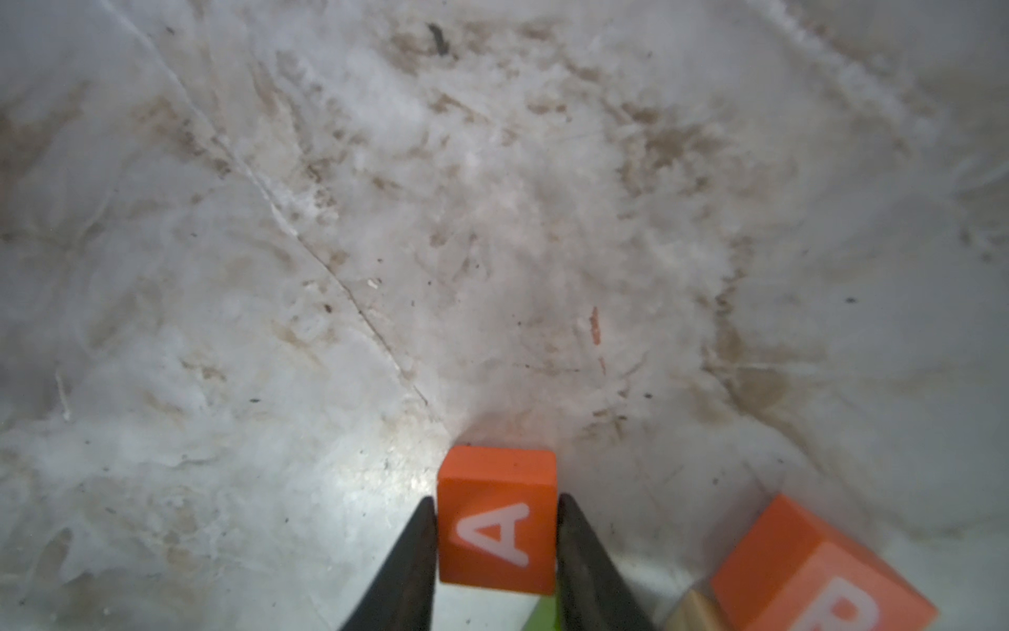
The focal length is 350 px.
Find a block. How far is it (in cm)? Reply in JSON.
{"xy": [495, 485], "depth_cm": 8.5}
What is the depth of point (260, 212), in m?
0.102
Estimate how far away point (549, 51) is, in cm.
8.6
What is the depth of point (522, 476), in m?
0.087
